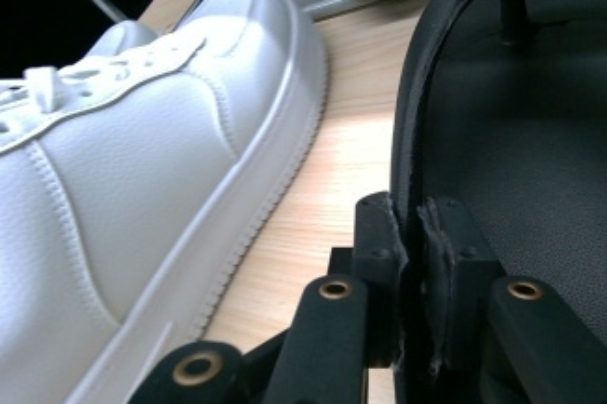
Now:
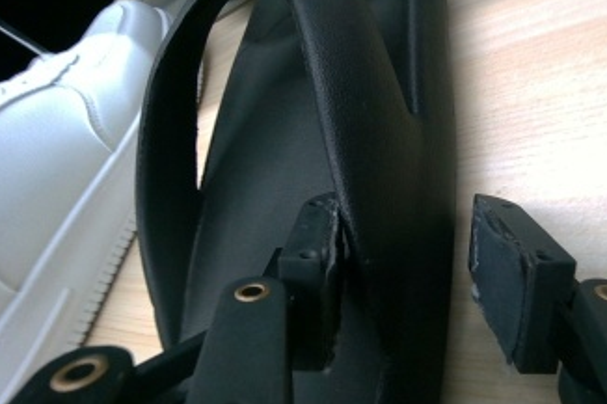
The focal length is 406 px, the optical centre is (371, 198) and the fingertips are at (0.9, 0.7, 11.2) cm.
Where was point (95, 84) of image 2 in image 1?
[227, 77]
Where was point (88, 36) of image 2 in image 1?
[202, 15]
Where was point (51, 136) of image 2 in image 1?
[177, 135]
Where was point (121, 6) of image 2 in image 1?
out of view
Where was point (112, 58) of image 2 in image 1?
[244, 48]
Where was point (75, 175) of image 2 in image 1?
[196, 185]
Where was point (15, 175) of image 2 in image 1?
[137, 181]
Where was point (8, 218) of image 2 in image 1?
[124, 234]
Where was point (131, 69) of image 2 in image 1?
[263, 64]
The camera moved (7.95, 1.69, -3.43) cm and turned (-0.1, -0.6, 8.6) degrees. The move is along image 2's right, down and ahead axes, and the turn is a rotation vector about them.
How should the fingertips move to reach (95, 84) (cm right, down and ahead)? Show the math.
In image 1: (227, 77)
Lens distortion: small
With the camera's turn undone = (227, 77) rotated by (0.1, 0.6, -8.6) degrees = (215, 99)
Disparity in x = 215 - 95 = 120 px
Pixels from centre = 215 - 371 = -156 px
Depth = (focal length * move right - pixels from centre * move ahead) / disparity = (406 * 7.95 - (-156) * (-3.43)) / 120 = (3227.7 - 535.08) / 120 = 2692.62 / 120 = 22.4 cm
Right of the camera = (x - centre x) * depth / focal length = (95 - 371) * 22.4 / 406 = -15.2 cm
Down from the camera = (y - centre y) * depth / focal length = (84 - 198) * 22.4 / 406 = -6.3 cm
Offset = (right, down, depth) - fingertips = (-15.2, -6.3, 22.4) - (0.9, 0.7, 11.2) = (-16.1, -7.0, 11.2) cm
Would the fingertips close on that exact spot? no
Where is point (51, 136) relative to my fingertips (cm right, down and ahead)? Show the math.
In image 1: (177, 135)
Lens distortion: small
With the camera's turn undone = (177, 135) rotated by (0.1, 0.6, -8.6) degrees = (175, 164)
Disparity in x = 175 - 51 = 124 px
Pixels from centre = 175 - 371 = -196 px
Depth = (focal length * move right - pixels from centre * move ahead) / disparity = (406 * 7.95 - (-196) * (-3.43)) / 124 = (3227.7 - 672.28) / 124 = 2555.42 / 124 = 20.6 cm
Right of the camera: about -16.4 cm
Down from the camera: about -3.2 cm
Offset = (right, down, depth) - fingertips = (-16.4, -3.2, 20.6) - (0.9, 0.7, 11.2) = (-17.3, -3.9, 9.4) cm
Would the fingertips close on that exact spot? no
